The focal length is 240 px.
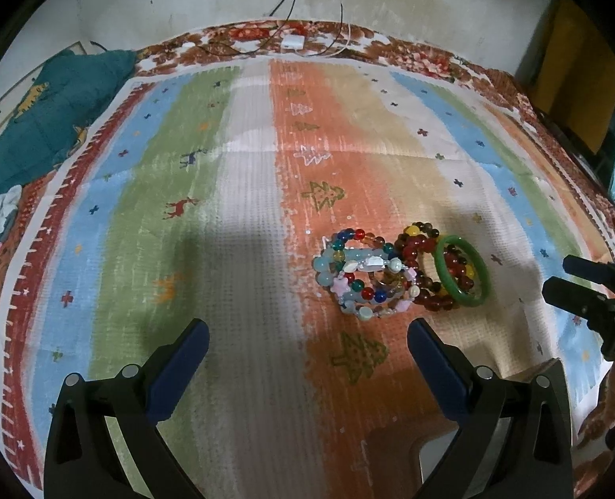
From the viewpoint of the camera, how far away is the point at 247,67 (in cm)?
43.5

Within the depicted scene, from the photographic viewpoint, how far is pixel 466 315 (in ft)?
0.586

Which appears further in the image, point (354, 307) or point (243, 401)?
point (354, 307)

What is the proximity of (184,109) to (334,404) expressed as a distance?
448 millimetres

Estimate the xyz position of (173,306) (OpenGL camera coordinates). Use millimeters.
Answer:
(-102, -43, -162)

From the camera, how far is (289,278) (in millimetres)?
184

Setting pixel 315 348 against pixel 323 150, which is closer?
pixel 315 348

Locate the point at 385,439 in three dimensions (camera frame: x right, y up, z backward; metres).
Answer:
(0.054, -0.132, -0.124)

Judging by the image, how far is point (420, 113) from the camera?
38.0cm

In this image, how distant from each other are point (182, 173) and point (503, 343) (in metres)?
0.377

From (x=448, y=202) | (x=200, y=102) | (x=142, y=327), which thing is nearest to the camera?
(x=142, y=327)

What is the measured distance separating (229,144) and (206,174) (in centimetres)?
5.9

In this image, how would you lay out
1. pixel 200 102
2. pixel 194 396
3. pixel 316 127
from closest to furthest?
1. pixel 194 396
2. pixel 316 127
3. pixel 200 102

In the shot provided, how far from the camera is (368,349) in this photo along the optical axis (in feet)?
0.526

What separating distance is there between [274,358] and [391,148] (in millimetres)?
287

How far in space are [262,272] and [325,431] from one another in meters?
0.126

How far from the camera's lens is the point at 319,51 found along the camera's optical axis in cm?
53.6

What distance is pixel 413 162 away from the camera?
11.15 inches

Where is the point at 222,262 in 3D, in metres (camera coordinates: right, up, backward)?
(-0.068, -0.010, -0.186)

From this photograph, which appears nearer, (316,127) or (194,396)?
(194,396)

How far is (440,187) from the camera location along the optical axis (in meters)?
0.263

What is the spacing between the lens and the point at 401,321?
17.4cm

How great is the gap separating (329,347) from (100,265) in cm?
22.0
